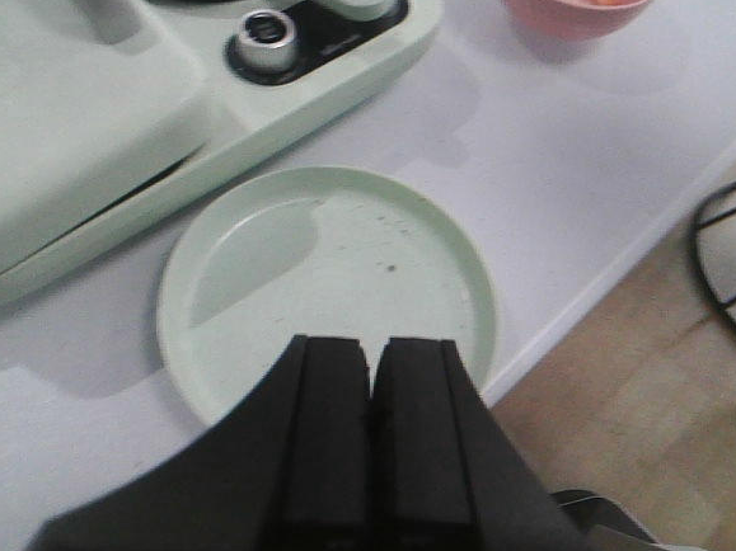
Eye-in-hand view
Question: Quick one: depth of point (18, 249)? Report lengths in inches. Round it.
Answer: About 11 inches

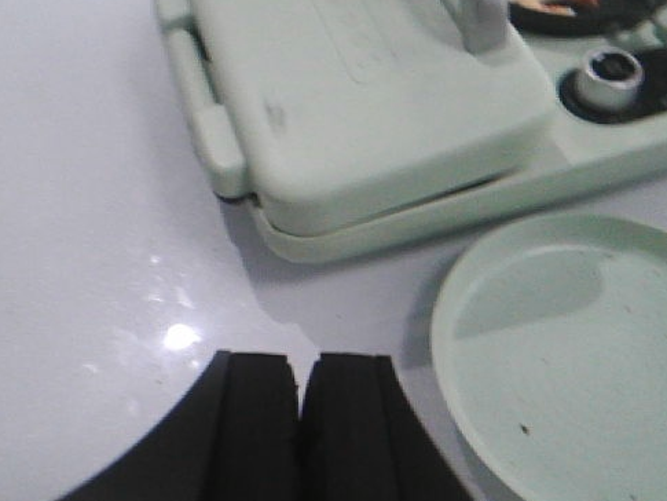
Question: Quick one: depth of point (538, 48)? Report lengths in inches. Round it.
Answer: About 17 inches

